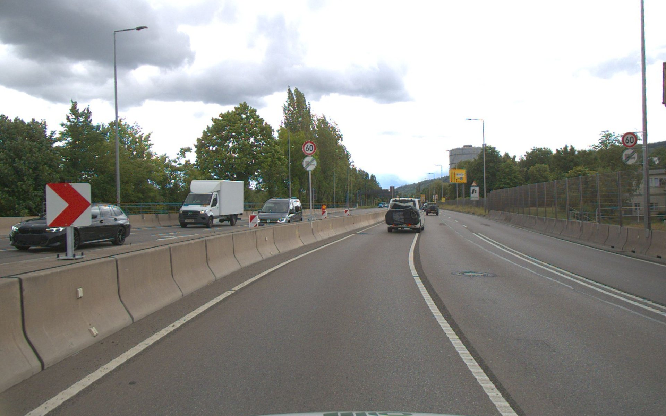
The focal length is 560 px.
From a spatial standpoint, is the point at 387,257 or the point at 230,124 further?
the point at 230,124

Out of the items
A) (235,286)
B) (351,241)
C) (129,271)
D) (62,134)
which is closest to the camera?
(129,271)

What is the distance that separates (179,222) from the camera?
3926cm

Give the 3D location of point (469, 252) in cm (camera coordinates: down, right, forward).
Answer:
(154, 440, 1887)

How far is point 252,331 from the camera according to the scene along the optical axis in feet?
22.1

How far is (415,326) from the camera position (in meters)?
7.21

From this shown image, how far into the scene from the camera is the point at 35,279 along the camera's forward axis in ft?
17.1

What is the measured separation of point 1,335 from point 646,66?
23555 millimetres

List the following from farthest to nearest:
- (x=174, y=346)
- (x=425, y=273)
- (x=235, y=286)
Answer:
(x=425, y=273) → (x=235, y=286) → (x=174, y=346)

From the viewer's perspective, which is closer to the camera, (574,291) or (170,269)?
(170,269)

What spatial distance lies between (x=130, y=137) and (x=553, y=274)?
37491 millimetres

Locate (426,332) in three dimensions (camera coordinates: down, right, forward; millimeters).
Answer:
(1516, 1093, 6932)

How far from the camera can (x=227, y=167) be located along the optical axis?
60.1 m

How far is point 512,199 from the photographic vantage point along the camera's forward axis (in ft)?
158

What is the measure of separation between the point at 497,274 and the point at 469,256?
4.22 m

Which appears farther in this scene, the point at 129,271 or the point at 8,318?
the point at 129,271

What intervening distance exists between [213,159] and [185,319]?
54259 mm

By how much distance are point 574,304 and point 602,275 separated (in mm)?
4527

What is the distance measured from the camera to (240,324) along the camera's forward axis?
7.14 metres

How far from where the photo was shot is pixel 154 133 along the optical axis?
148ft

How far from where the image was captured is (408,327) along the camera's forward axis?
7216 mm

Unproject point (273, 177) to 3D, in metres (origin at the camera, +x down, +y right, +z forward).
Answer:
(-3.55, -9.02, 77.77)

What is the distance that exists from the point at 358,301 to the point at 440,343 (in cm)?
282
